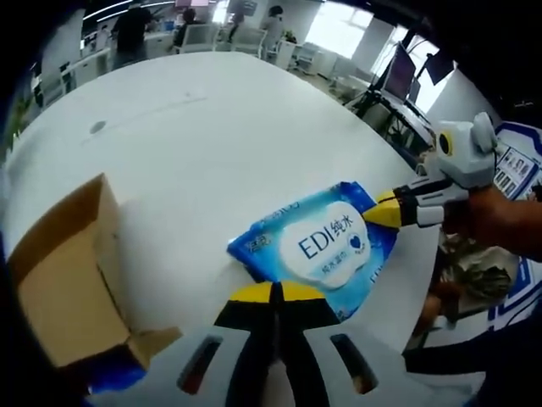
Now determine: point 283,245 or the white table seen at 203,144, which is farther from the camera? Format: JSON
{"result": "white table seen at 203,144"}
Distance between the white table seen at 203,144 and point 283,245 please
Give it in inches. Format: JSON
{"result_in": 7.3}
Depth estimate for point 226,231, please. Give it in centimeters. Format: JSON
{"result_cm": 17.5}
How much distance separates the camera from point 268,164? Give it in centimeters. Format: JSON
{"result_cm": 24.8}
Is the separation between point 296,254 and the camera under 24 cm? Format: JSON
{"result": true}
